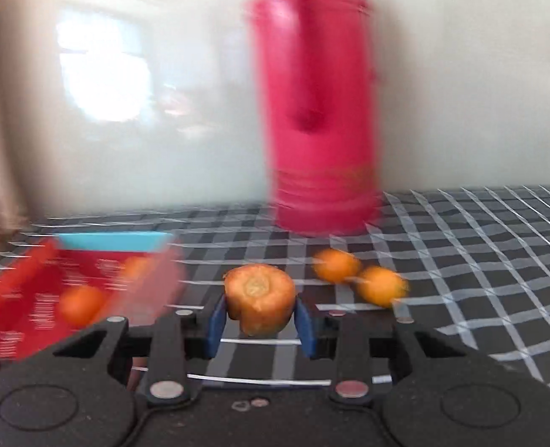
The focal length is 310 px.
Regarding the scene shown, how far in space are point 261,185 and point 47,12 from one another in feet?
1.908

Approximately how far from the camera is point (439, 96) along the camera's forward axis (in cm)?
41.8

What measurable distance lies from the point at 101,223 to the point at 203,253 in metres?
0.247

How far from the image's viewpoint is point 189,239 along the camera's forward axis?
392mm

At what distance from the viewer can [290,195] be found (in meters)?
0.373

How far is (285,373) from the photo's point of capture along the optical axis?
7.66 inches

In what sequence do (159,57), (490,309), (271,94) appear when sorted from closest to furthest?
1. (490,309)
2. (271,94)
3. (159,57)

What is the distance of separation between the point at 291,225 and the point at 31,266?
310 mm

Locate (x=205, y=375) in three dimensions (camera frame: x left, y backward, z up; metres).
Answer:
(0.047, -0.197, -0.106)

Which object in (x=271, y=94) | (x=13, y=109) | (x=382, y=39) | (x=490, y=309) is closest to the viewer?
(x=490, y=309)

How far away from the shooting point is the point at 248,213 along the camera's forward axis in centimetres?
45.1

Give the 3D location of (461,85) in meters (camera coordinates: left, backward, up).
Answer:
(-0.303, -0.405, 0.222)

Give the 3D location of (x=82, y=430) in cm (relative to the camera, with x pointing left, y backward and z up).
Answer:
(3.2, -3.7, -3.5)

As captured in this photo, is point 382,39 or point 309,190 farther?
point 382,39

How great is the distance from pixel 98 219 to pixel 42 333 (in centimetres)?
30.7

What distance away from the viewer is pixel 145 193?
1.752ft

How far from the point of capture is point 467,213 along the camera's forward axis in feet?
1.234

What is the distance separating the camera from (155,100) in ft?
1.535

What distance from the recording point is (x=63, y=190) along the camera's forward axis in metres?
0.547

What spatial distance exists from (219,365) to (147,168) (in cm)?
41.3

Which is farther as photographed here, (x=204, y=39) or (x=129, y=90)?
(x=129, y=90)

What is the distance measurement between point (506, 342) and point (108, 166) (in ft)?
2.056

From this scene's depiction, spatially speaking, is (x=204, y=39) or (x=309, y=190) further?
(x=204, y=39)
